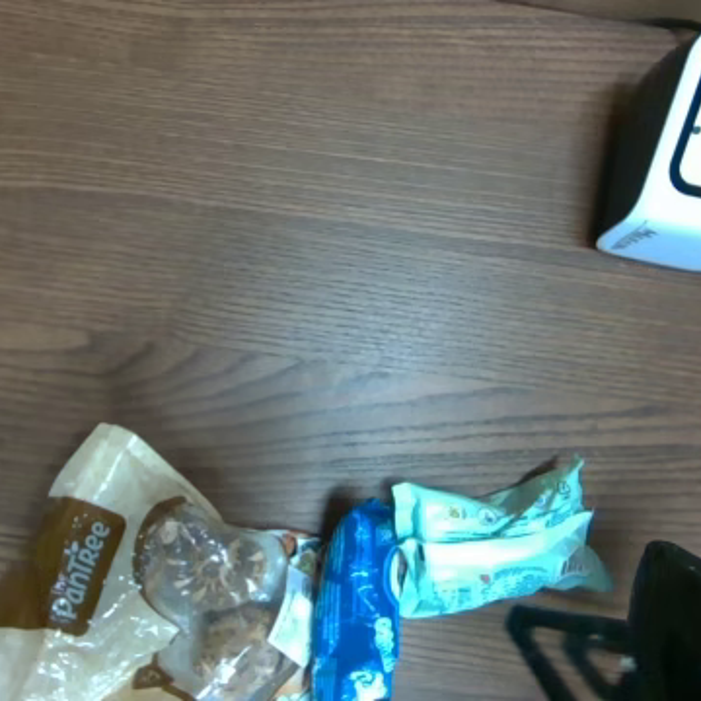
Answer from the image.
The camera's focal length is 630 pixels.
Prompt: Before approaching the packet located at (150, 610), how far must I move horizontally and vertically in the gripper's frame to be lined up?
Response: 7.7 centimeters left / 21.0 centimeters down

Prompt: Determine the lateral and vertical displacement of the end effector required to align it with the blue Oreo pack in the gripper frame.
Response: 3.8 centimeters right / 20.7 centimeters down

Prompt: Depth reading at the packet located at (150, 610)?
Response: 34.9 centimeters

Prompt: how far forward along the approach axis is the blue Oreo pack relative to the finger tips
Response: 18.3 centimeters

